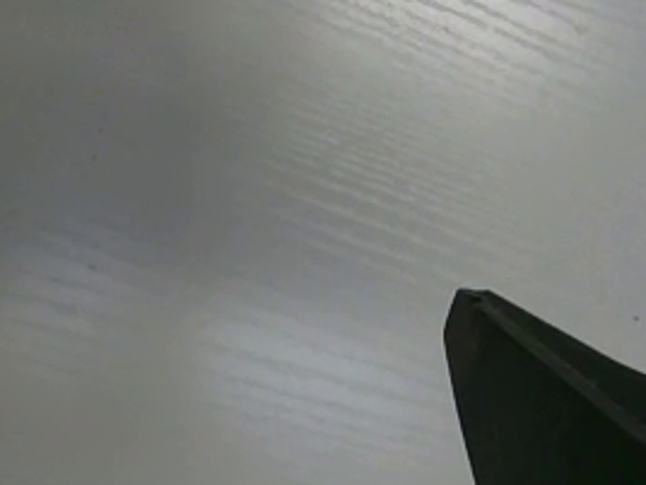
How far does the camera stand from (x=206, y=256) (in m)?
0.242

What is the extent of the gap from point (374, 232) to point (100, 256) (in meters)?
0.070

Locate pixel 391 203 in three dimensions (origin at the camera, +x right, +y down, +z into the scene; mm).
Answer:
(17, -10, 244)

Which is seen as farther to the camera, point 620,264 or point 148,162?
point 620,264

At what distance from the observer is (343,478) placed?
0.273 m

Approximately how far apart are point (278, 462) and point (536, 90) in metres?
0.121

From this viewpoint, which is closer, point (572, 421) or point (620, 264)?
point (572, 421)

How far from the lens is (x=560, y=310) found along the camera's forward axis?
26.3cm

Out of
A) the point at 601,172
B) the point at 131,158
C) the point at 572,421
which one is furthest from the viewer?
the point at 601,172

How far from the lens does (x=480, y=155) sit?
0.797 feet

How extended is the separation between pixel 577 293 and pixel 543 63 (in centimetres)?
6.3

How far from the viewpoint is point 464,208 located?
0.248 meters

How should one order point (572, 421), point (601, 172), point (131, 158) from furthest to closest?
point (601, 172) → point (131, 158) → point (572, 421)

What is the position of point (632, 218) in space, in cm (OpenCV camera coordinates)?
(7.9, -0.7, 25.6)

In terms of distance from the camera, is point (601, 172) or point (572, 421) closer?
point (572, 421)

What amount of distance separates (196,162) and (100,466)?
91mm

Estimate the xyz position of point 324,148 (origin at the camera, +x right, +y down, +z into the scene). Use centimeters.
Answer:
(0.0, -2.3, 23.6)

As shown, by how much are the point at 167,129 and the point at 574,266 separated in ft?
0.369

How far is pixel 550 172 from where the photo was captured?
0.813 ft

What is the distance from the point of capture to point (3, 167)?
0.736ft

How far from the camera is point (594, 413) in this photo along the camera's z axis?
0.100 meters

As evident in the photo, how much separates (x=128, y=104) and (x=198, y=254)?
43 millimetres

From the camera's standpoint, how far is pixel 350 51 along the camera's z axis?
0.228 metres
